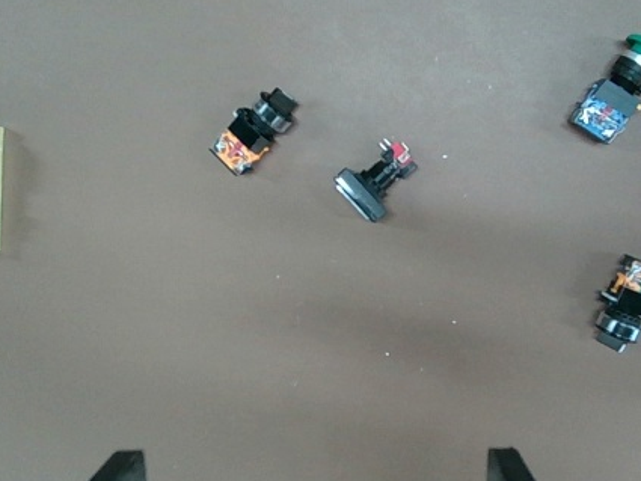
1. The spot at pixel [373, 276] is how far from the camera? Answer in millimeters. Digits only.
517
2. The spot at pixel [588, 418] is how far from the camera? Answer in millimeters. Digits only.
503
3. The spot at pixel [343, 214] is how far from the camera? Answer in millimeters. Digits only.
512
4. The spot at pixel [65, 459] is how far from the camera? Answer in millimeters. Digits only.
615
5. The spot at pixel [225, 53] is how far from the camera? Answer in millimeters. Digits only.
506
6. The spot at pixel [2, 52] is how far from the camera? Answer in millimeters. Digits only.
544
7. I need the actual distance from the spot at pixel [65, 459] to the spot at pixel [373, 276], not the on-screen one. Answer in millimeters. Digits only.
381
